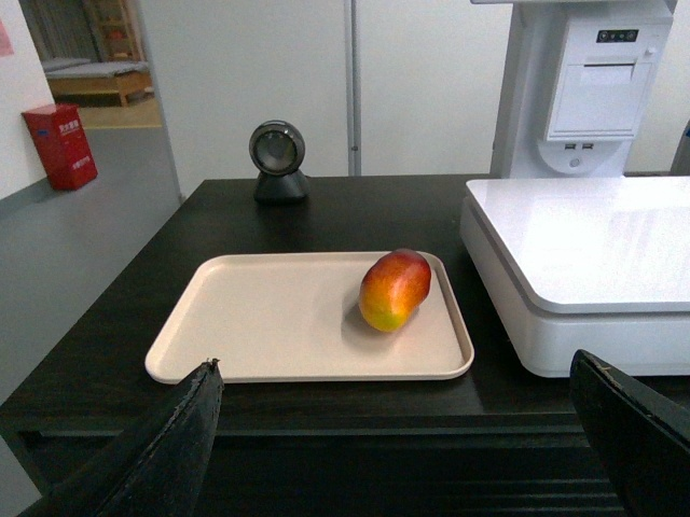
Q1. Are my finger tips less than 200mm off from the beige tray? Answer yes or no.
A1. no

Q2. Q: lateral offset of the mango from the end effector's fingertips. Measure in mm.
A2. right by 33mm

